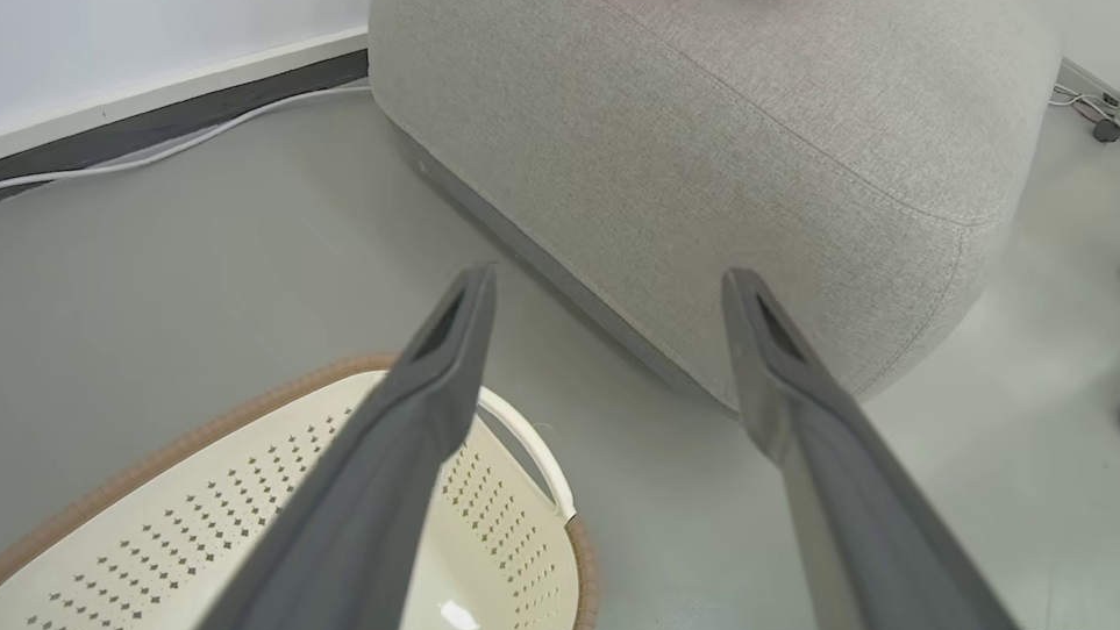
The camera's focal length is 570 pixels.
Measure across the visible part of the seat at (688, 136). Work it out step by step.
Real span: about 51.1 cm
Edge pixels: (380, 108), (1030, 169)
Span in the image = sqrt((1030 - 380)^2 + (169 - 108)^2) = 653 px
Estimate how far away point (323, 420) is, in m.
0.339
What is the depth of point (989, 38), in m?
0.430
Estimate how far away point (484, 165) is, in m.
0.464
